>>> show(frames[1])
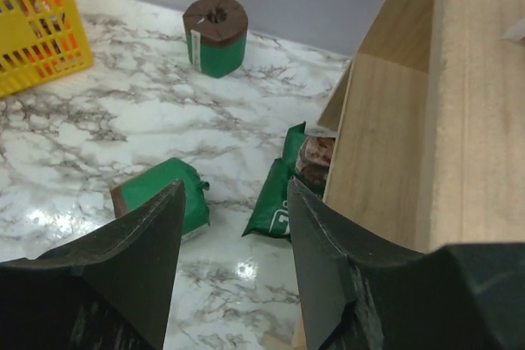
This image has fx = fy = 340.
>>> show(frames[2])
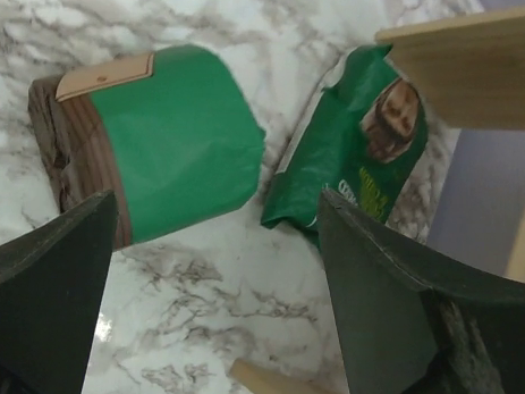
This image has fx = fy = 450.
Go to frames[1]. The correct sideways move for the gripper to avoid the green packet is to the right.
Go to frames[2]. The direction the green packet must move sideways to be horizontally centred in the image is left.
